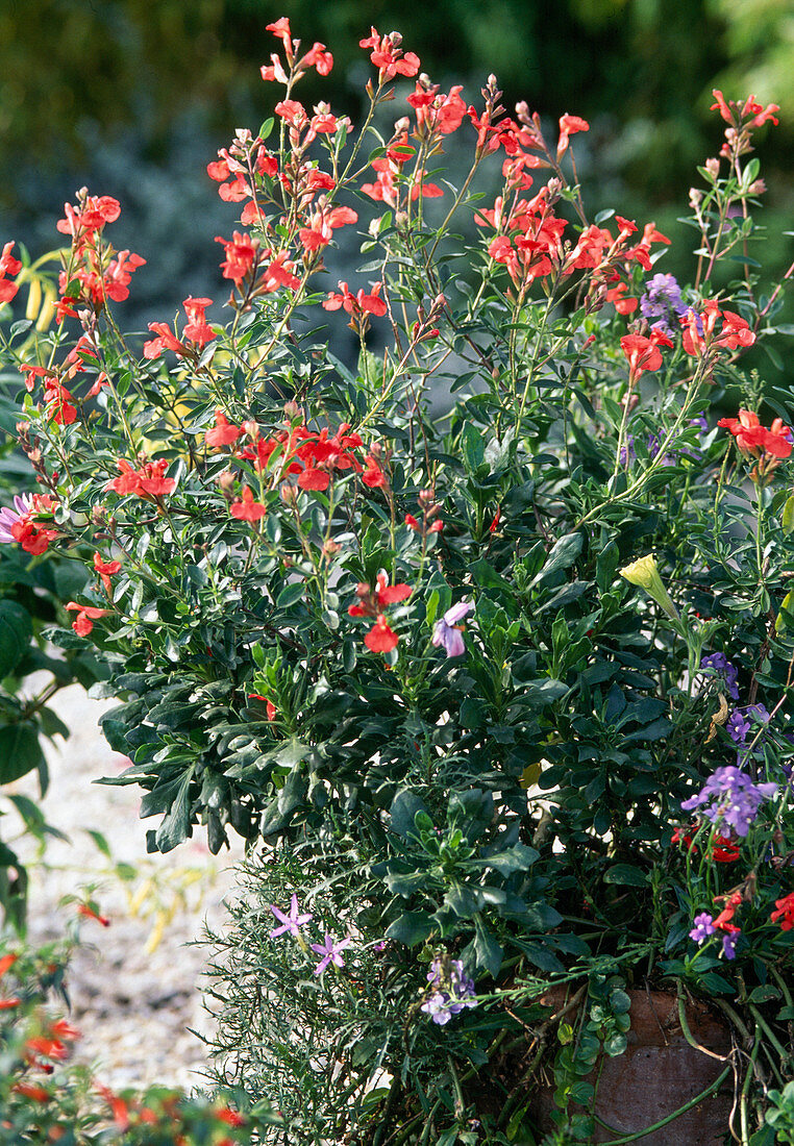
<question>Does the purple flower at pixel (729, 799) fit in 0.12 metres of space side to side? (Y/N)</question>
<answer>Y.</answer>
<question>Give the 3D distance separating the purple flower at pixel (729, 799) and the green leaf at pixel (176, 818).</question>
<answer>0.307 metres.</answer>
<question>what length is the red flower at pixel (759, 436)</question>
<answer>0.042 metres.</answer>
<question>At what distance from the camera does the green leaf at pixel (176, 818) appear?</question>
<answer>0.907 metres.</answer>
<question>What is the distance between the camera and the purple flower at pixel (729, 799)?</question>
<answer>0.847 metres.</answer>
